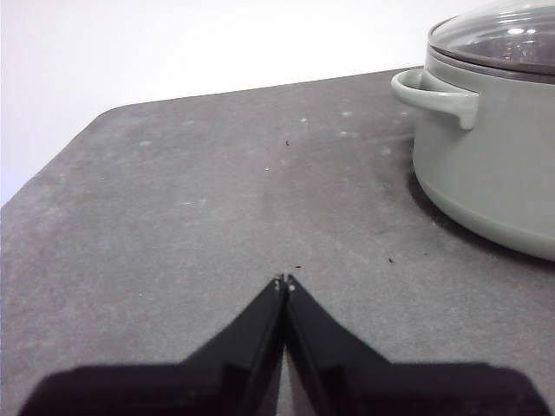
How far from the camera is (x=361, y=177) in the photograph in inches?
16.30

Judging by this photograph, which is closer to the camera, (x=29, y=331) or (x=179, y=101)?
(x=29, y=331)

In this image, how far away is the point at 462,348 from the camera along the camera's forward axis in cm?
23.3

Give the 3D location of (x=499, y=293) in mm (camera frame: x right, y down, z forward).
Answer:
(144, 57, 263)

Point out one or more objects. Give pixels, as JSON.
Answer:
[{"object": "glass lid", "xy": [499, 35]}]

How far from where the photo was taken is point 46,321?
0.963 feet

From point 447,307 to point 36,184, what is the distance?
497 millimetres

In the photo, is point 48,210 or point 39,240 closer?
point 39,240

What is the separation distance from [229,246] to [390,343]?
15.9cm

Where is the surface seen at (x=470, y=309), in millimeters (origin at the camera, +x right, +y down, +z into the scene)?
(120, 65, 255)

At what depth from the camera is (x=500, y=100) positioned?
0.239m

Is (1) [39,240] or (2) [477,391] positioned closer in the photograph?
(2) [477,391]

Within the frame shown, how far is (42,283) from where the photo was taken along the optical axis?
0.332 metres

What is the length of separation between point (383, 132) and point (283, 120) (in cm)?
15.7

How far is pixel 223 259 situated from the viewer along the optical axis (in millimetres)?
329

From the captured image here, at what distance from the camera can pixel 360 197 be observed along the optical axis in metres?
0.384

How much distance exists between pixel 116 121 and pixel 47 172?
0.184m

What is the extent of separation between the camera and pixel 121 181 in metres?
0.478
